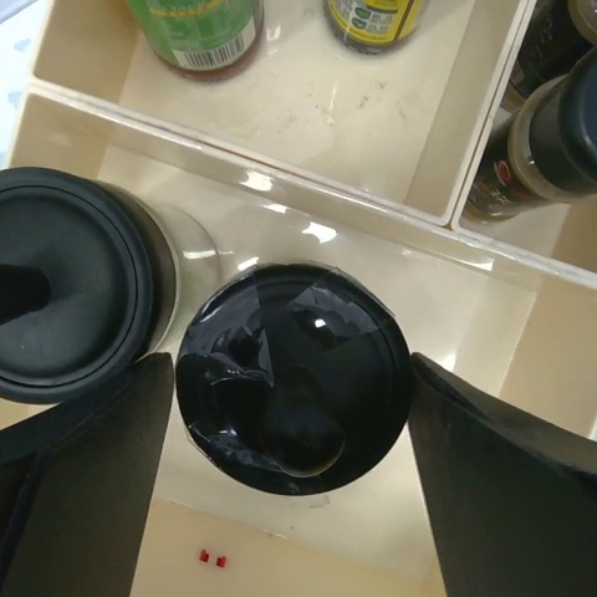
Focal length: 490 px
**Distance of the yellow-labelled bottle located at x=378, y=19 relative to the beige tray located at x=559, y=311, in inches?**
5.6 inches

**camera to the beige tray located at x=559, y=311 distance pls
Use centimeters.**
21.2 centimeters

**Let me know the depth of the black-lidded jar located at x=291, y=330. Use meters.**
0.117 meters

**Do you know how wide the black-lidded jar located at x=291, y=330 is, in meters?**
0.059 meters

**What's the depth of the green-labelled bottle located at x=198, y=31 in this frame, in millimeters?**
175 millimeters

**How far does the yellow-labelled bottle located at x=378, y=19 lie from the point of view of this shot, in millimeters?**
190 millimeters

